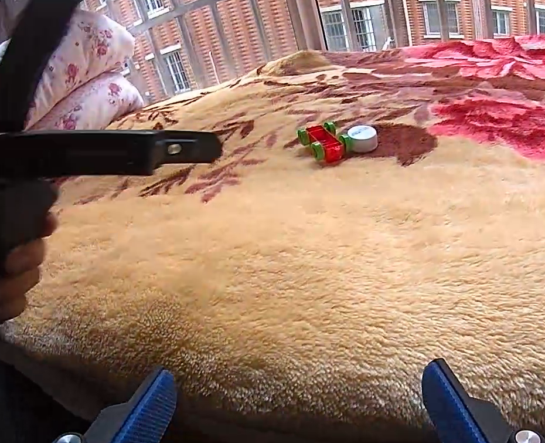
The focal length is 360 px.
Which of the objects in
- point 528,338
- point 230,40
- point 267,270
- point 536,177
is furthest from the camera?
point 230,40

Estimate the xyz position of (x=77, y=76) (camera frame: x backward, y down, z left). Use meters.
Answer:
(-0.646, -0.322, 0.416)

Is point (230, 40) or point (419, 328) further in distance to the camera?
point (230, 40)

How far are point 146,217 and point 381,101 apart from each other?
0.34 meters

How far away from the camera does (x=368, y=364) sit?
145 mm

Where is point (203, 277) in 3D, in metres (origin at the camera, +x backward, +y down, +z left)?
(-0.211, 0.033, 0.042)

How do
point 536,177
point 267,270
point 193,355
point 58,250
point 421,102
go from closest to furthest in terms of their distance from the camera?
1. point 193,355
2. point 267,270
3. point 536,177
4. point 58,250
5. point 421,102

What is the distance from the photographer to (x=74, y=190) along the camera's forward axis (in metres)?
0.52

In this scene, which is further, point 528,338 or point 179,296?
point 179,296

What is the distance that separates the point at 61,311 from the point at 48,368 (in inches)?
2.80

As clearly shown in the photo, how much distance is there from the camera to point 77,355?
225 mm

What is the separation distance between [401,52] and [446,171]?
469 millimetres

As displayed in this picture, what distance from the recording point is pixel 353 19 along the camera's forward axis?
29.50 inches

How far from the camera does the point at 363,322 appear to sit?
16.0cm

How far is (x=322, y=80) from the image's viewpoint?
589mm

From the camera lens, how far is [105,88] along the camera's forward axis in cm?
73.5

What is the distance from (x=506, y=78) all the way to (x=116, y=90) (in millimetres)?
796

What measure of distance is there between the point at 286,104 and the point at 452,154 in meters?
0.29

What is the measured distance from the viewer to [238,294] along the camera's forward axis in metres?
0.20

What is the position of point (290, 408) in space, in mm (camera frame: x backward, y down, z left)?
(-154, 88, -8)

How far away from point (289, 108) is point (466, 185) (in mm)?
314

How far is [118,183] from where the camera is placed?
468 millimetres

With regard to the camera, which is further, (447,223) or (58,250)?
(58,250)
